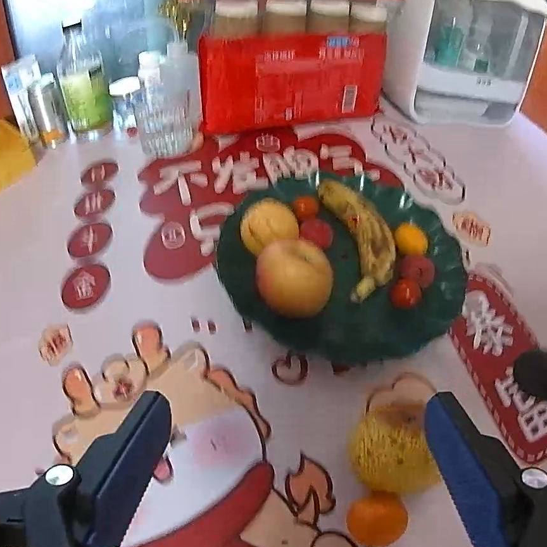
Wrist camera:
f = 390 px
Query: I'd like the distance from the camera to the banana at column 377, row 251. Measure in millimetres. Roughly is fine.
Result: 343
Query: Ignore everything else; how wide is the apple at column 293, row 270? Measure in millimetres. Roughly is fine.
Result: 61
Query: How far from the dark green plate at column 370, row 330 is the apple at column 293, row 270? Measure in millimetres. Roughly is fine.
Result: 87
